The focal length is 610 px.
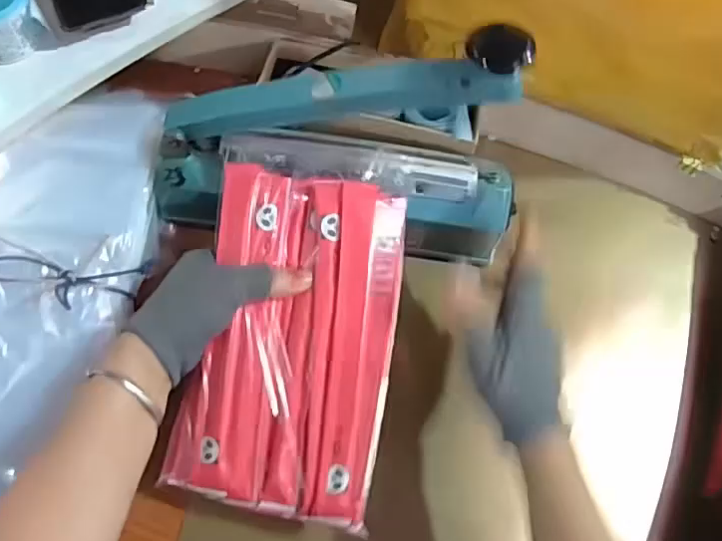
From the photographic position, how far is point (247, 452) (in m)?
0.40

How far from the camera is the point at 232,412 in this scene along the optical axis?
1.327 feet

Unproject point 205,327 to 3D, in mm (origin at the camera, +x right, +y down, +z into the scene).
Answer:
(-104, 38, 399)

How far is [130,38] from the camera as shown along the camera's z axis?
18.96 inches

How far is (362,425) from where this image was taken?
411 mm

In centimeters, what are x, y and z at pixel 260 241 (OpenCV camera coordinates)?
(-7.0, -2.0, 42.5)

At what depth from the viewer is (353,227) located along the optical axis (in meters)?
0.42

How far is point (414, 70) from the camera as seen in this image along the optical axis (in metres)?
0.39

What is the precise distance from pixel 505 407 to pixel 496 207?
0.616 ft

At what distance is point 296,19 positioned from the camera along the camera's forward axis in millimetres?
540

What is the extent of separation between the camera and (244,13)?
1.751ft

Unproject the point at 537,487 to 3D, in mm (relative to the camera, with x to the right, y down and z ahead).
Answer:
(117, 133, 360)

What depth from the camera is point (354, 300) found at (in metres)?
0.41
